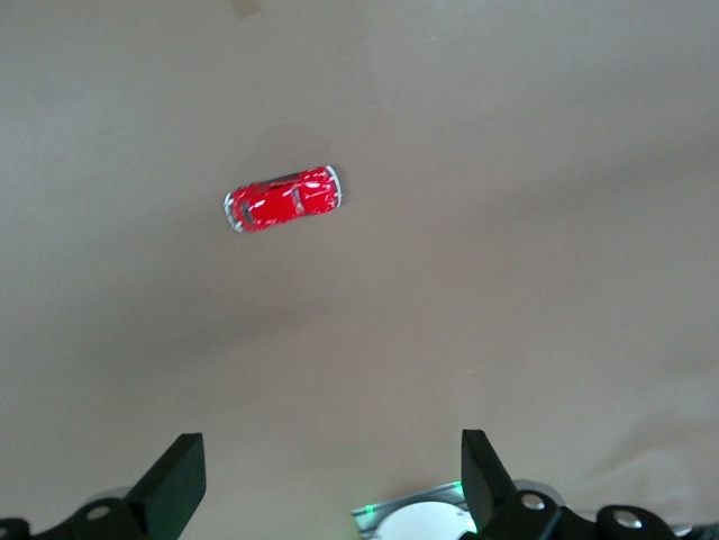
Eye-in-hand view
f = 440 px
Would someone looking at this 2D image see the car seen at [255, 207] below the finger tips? no
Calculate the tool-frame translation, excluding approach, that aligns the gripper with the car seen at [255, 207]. left by 9.6 cm and up by 10.5 cm
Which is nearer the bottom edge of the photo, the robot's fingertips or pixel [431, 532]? pixel [431, 532]
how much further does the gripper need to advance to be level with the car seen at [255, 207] approximately 27.5 cm
